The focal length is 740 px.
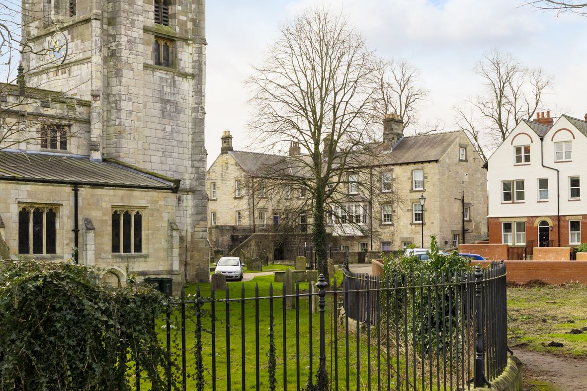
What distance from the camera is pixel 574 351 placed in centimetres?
1406

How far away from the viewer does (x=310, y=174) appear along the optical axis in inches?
2047

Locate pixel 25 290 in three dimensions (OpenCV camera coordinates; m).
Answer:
(-1.95, 0.69, 5.66)

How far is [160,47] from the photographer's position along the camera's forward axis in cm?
3527

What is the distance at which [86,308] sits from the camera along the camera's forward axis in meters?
5.66

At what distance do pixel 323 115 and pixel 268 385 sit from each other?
24244mm

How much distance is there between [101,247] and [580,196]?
27813mm

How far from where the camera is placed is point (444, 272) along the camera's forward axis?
31.0ft

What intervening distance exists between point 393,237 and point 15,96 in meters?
40.7

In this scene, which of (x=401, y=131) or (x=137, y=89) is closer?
(x=137, y=89)

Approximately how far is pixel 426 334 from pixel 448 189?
140 feet

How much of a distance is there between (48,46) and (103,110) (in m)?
4.75

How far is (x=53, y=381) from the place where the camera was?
5583 millimetres

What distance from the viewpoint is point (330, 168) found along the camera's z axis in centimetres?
3199

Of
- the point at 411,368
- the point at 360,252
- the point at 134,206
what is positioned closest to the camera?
the point at 411,368

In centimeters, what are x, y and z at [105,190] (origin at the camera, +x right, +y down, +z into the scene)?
(-678, -21, 2757)

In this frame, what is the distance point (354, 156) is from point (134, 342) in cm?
2741

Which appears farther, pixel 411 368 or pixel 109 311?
pixel 411 368

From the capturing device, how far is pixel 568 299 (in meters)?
24.7

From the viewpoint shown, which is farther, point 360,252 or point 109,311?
point 360,252

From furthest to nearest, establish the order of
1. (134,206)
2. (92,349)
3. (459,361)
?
(134,206)
(459,361)
(92,349)

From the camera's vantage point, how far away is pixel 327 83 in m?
33.3

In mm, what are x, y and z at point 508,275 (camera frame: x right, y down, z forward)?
(8992, 3347, 30504)
